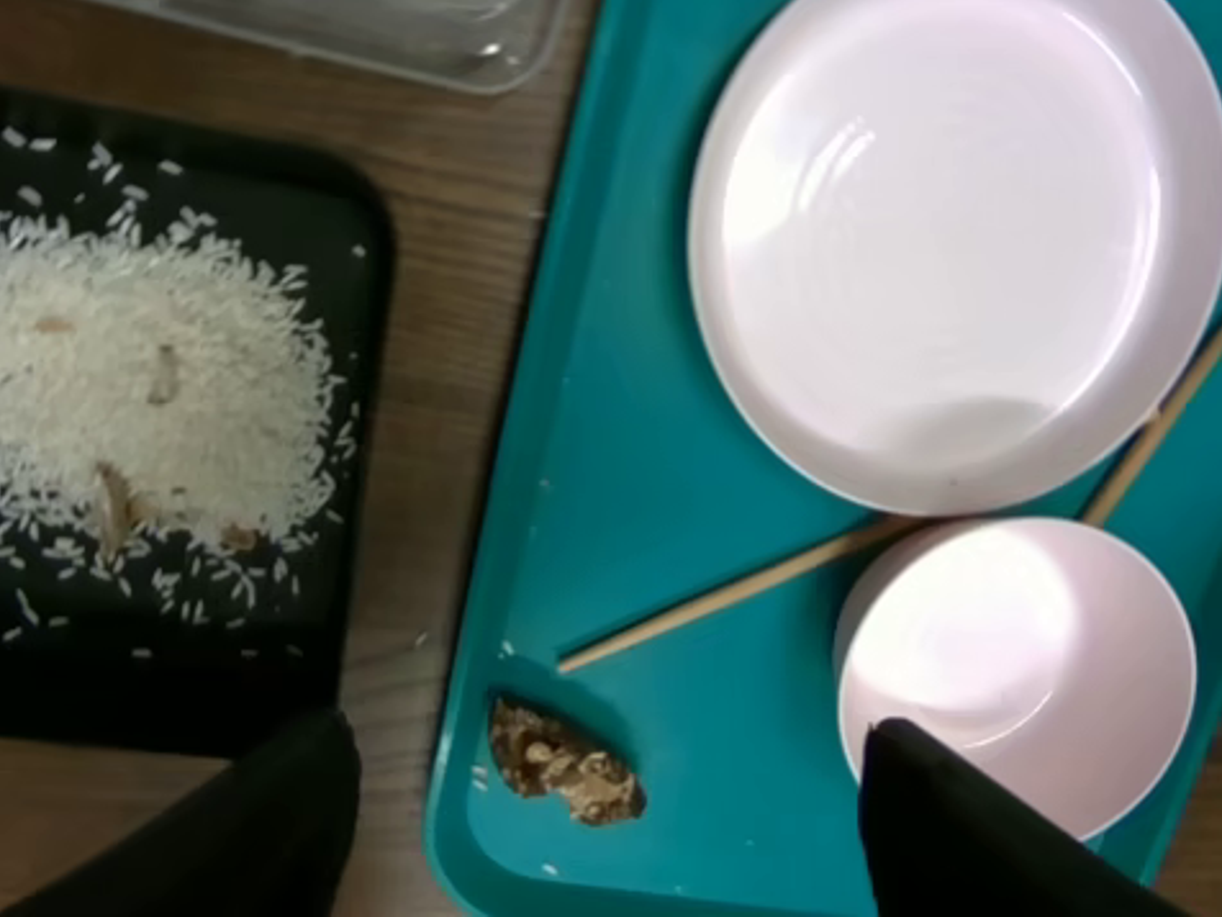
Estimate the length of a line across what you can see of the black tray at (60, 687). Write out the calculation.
True span ~ 20.5 cm
Edge pixels: (35, 735), (95, 109)
Span in pixels = sqrt((95 - 35)**2 + (735 - 109)**2) = 629 px
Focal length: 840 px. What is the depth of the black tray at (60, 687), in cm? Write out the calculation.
Depth = focal length * true span / span in pixels = 840 * 20.5 / 629 = 27.4 cm
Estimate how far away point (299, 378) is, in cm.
27.0
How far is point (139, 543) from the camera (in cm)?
27.6
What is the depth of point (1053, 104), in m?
0.279
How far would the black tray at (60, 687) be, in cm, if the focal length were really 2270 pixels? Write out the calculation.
Depth = focal length * true span / span in pixels = 2270 * 20.5 / 629 = 74.0 cm
